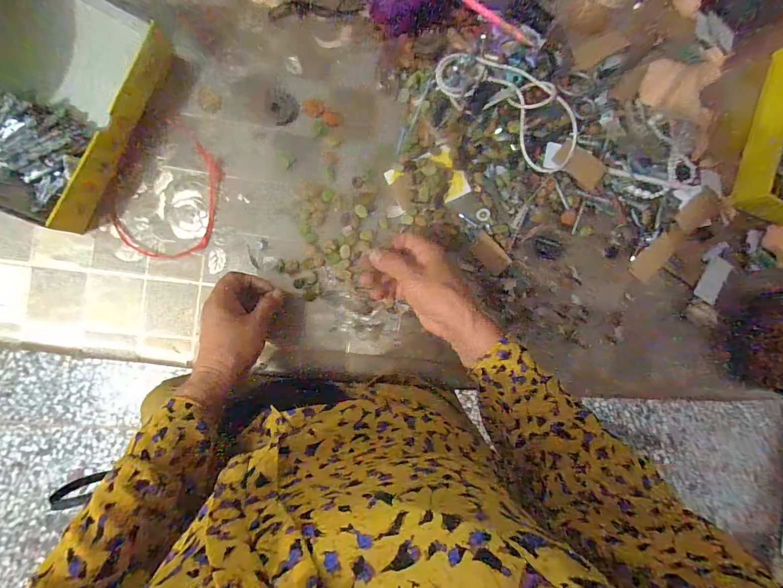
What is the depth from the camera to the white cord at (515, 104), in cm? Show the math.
Edges: (448, 54), (571, 159)
Real size across the view ≈ 18.3 cm
Size in pixels = √((571 - 448)² + (159 - 54)²) = 162 px
Focal length ≈ 380 px
Distance from the camera = focal length · real size / size in pixels = 380 · 18.3 / 162 = 42.9 cm
